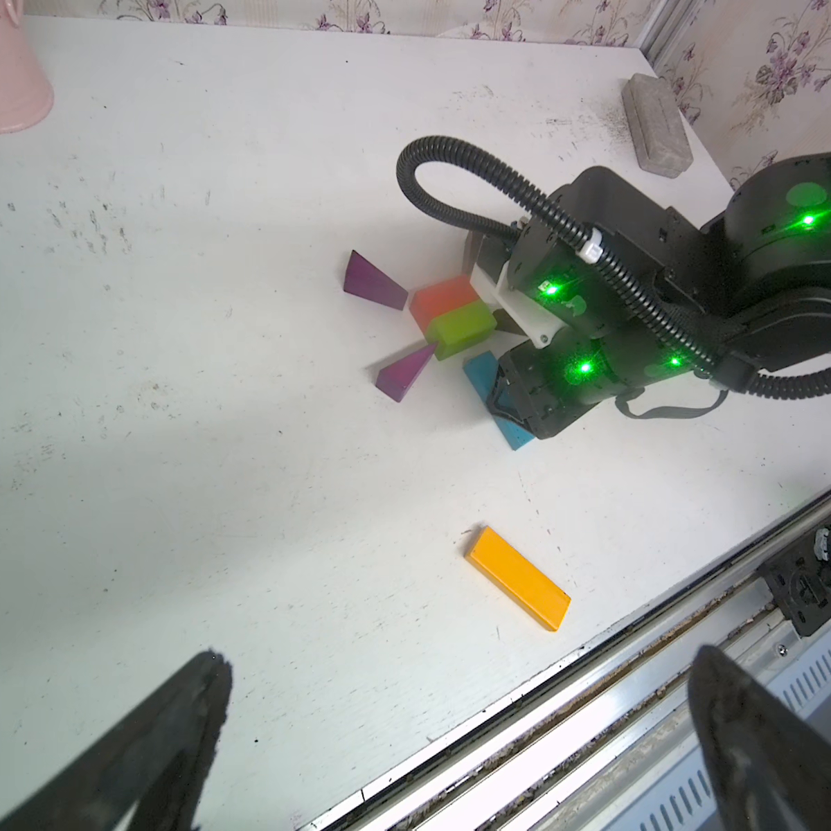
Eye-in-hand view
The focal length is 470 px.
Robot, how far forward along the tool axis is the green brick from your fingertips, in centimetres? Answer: Approximately 35.7 centimetres
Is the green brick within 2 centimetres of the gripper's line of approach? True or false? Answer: False
